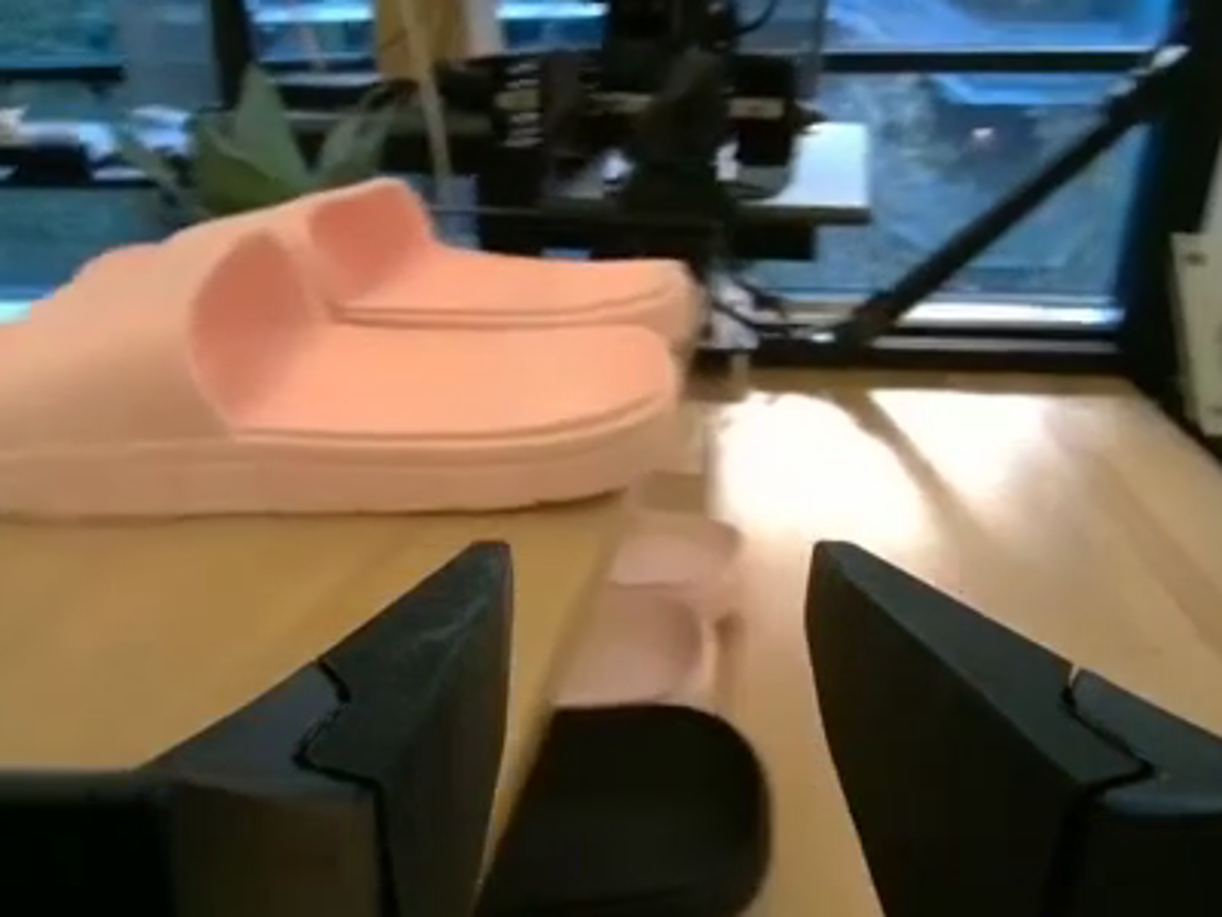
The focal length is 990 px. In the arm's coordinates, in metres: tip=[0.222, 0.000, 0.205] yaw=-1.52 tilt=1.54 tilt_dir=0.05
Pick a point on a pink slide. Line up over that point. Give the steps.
Pink slide: at (178, 395)
Spot straight below the gripper: below the picture
Offset right in the picture ≈ -0.117 m
Offset up in the picture ≈ 0.151 m
Picture right, in the arm's axes = (cos(yaw), sin(yaw)) = (cos(-1.52), sin(-1.52)) = (0.051, -0.999)
Picture up, in the arm's axes = (-sin(yaw), cos(yaw)) = (0.999, 0.051)
Move = offset right × picture right + offset up × picture up = -0.117 × (0.051, -0.999) + 0.151 × (0.999, 0.051) = (0.145, 0.125) m
Goal = tip + move = (0.222, 0.000) + (0.145, 0.125) = (0.367, 0.125) m
Distance to move = √(0.145² + 0.125²) = 0.191 m
Already lined up (within 0.02 m)? 0.191 ≥ 0.02, so no
